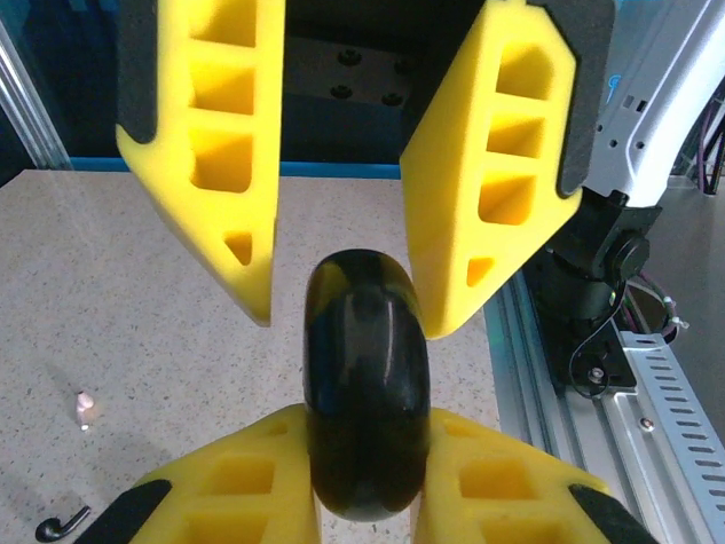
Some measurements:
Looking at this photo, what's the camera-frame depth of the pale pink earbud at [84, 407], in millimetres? 377 millimetres
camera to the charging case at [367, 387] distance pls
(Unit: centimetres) 6.1 centimetres
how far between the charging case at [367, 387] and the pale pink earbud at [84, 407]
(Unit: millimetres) 409 millimetres
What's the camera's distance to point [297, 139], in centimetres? 70.3 centimetres
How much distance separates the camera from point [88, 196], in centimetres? 64.9 centimetres
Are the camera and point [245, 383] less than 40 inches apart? yes
